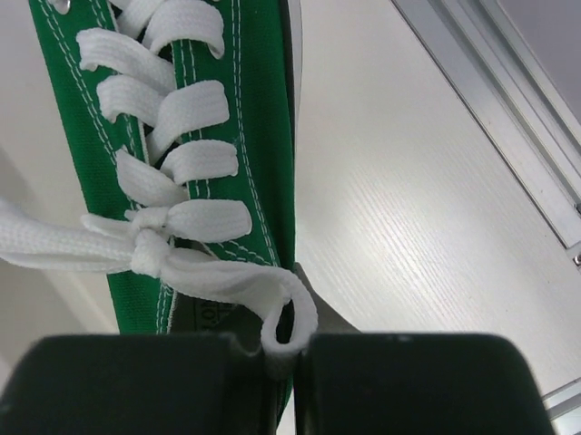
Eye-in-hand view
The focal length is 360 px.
How far do you reckon the spot at (x=109, y=57) is from the spot at (x=418, y=99) (inches)? Round it. Digits only. -> 10
How far do you reckon the spot at (x=498, y=285) is from the spot at (x=50, y=192) (inches)? Round it. Digits only. -> 17
How far do you reckon the spot at (x=367, y=103) is from the spot at (x=472, y=289) (inches)? Round it. Digits only. -> 7
